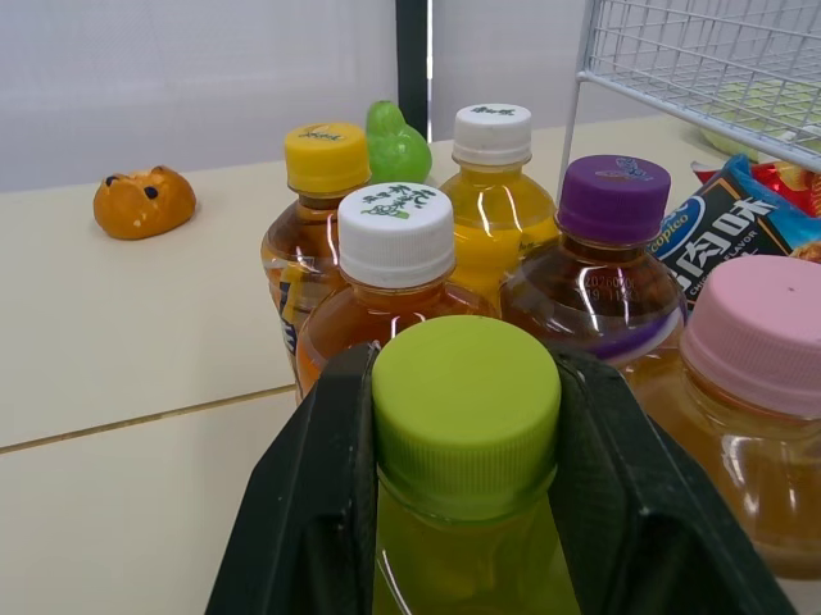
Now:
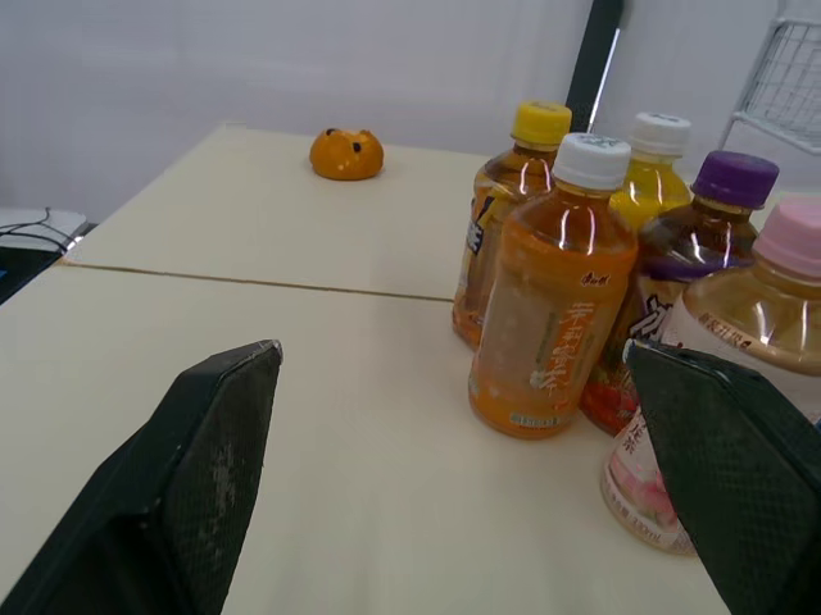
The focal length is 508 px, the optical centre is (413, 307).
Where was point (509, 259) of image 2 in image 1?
hidden
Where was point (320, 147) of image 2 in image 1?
[102, 203]
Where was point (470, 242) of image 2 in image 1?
[285, 337]
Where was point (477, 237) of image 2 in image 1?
[289, 334]
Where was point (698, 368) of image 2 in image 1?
on the gripper
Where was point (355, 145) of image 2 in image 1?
[149, 190]
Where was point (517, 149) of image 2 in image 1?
[306, 201]
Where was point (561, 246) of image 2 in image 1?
hidden
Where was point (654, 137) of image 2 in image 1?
[488, 144]
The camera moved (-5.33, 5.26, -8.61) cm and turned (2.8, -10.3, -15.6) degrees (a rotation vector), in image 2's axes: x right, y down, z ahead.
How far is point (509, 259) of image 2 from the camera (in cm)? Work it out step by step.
Same point in image 1: hidden, so can't triangulate
Depth by eye ≈ 23.0 cm
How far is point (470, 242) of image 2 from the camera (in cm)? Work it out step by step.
Same point in image 1: (285, 337)
Lens distortion: small
With the camera's turn undone = (285, 337) rotated by (-2.8, 10.3, 15.6) degrees = (371, 338)
Shift in x = 371 - 470 = -99 px
Pixels from centre = 371 - 413 = -42 px
Depth = (focal length × move right - pixels from centre × move ahead) / shift = (508 × (-5.33) - (-42) × (-8.61)) / (-99) = (-2707.64 - 361.62) / (-99) = -3069.26 / (-99) = 31.0 cm
